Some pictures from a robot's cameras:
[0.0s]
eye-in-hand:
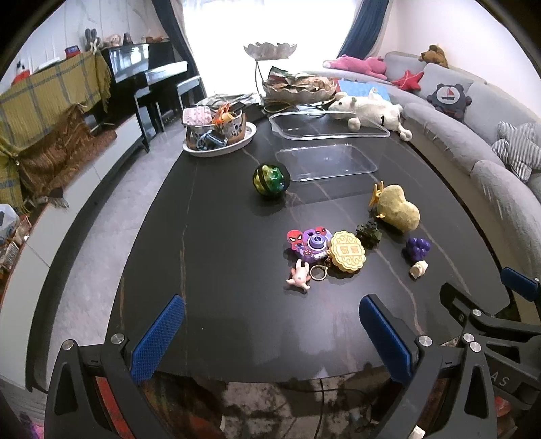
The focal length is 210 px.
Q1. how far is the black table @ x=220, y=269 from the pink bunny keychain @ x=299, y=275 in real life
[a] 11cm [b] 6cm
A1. a

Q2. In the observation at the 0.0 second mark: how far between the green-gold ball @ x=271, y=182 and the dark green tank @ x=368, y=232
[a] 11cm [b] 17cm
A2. b

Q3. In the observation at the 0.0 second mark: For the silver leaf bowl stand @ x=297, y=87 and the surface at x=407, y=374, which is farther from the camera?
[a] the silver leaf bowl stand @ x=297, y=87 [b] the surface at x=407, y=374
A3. a

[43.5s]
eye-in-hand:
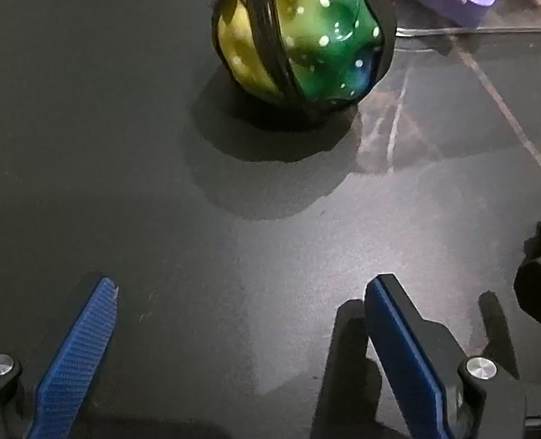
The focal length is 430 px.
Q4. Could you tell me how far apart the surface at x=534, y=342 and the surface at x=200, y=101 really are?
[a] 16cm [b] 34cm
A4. a

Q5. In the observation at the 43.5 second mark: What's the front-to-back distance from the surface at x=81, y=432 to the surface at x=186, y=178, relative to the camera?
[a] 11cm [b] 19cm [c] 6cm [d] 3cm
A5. d

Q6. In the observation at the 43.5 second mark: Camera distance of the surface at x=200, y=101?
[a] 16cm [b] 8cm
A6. a

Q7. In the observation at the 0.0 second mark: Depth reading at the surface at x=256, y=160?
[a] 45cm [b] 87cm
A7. a

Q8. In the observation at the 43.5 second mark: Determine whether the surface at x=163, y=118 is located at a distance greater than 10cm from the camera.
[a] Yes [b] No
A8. a

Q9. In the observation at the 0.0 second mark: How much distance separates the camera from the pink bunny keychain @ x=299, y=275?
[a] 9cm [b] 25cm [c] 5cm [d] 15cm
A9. b

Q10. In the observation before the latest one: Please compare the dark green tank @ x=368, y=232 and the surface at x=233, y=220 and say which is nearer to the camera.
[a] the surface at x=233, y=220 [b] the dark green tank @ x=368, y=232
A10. b

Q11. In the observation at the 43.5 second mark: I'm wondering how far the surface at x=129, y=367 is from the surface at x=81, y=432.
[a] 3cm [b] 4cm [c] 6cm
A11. a

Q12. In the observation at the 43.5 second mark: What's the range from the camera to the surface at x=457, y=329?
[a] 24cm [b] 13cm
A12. b

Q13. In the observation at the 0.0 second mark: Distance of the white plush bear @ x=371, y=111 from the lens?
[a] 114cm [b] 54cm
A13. b

